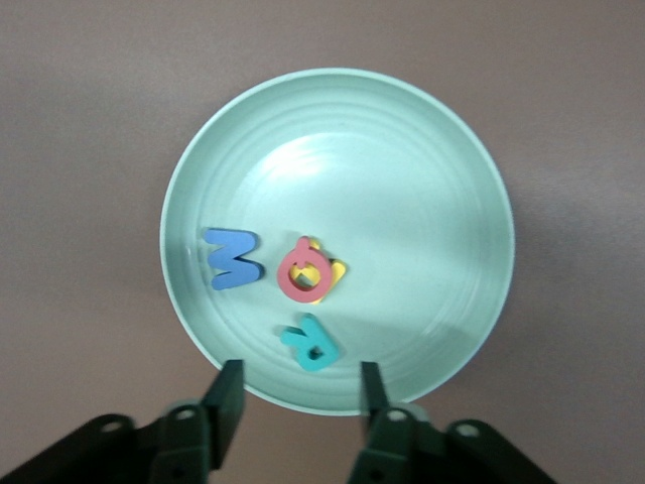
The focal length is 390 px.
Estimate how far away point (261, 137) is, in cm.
22.6
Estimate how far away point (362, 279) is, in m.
0.243
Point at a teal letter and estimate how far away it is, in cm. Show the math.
Pixel: (310, 342)
Edges: (297, 327), (328, 366)
Apparent size = sqrt((328 - 297)**2 + (366 - 327)**2) = 50 px
Actual size ~ 3.2 cm
Depth = focal length * actual size / apparent size = 390 * 3.2 / 50 = 25.0 cm
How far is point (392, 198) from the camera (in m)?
0.231
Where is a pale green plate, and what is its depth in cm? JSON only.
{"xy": [442, 180], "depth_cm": 22.2}
